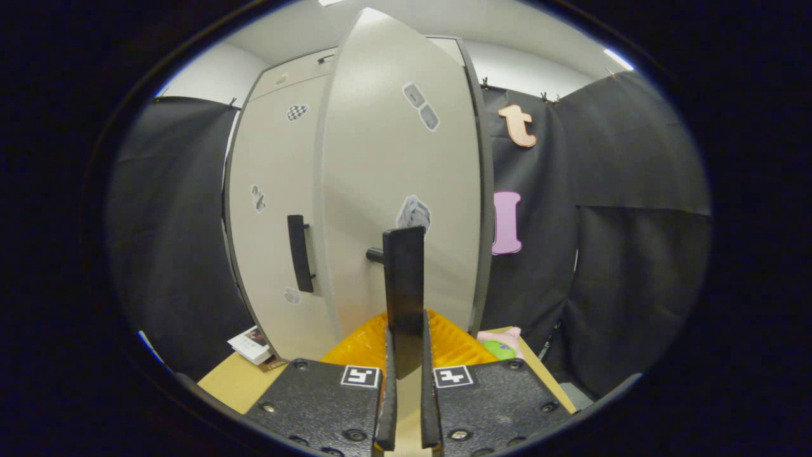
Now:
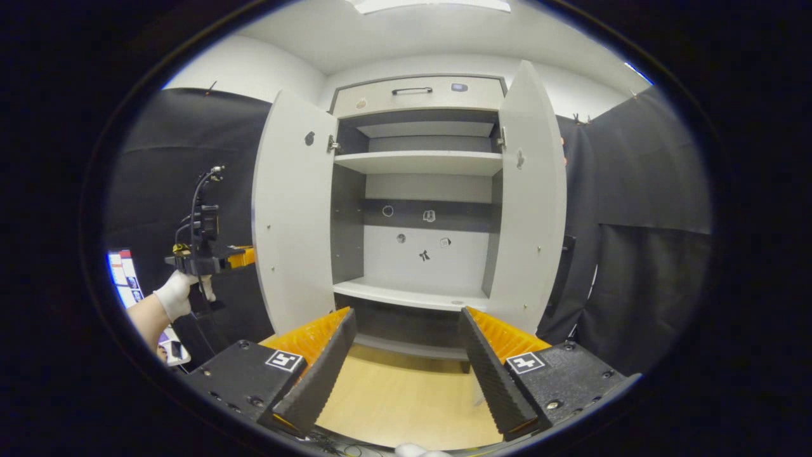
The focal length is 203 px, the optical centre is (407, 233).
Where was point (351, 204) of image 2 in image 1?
hidden
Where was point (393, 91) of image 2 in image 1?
[320, 60]
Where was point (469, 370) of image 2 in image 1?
hidden
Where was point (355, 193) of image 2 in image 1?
hidden
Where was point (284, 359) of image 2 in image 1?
on the gripper
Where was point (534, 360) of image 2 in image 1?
on the gripper
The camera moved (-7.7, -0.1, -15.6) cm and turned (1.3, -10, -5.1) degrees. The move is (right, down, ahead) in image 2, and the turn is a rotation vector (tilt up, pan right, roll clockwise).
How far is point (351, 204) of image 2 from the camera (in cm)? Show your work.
In image 1: hidden, so can't triangulate
Estimated depth ≈ 73.5 cm
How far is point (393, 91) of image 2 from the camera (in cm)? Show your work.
In image 1: (320, 60)
Lens distortion: too large to triangulate
Estimated depth ≈ 46.3 cm
